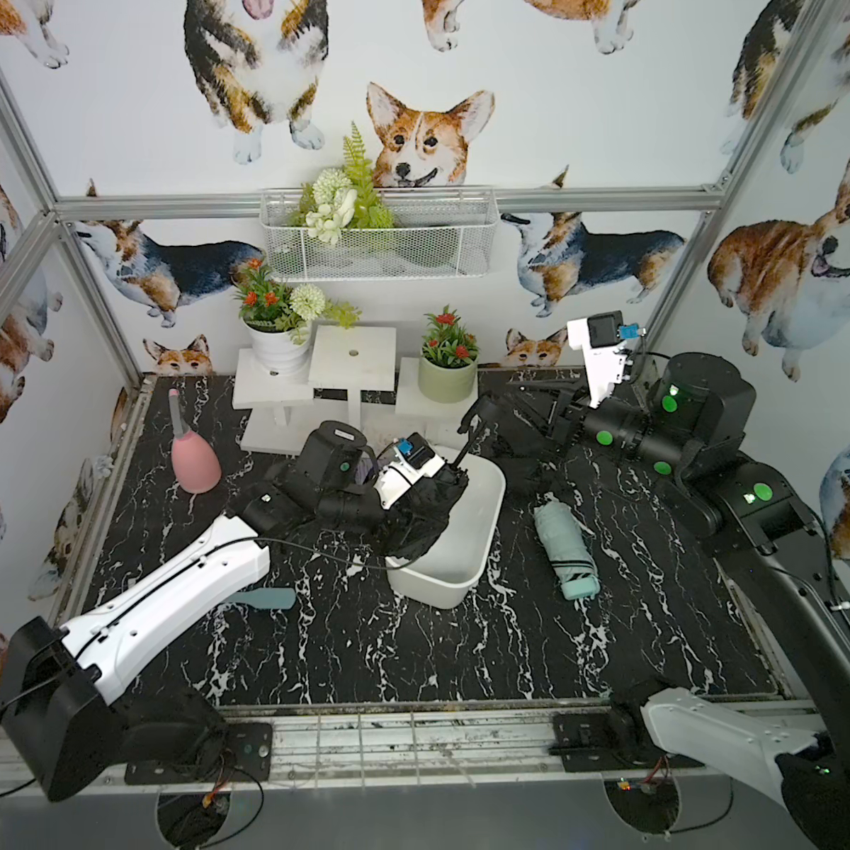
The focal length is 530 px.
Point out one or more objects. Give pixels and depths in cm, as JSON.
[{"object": "pink bulb squeeze bottle", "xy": [197, 468], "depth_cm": 99.8}, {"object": "white pot red flowers", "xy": [276, 324], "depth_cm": 90.3}, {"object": "green fern white flowers", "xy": [335, 202], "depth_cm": 80.7}]
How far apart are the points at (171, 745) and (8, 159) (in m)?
0.893
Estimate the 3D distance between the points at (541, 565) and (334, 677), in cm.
40.2
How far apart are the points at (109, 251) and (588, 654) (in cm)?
111.4
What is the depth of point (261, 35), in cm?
77.3
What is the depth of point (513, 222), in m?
1.010
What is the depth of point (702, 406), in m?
0.451
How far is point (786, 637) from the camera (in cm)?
43.4
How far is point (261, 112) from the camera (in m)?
0.848
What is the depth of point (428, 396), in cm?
96.9
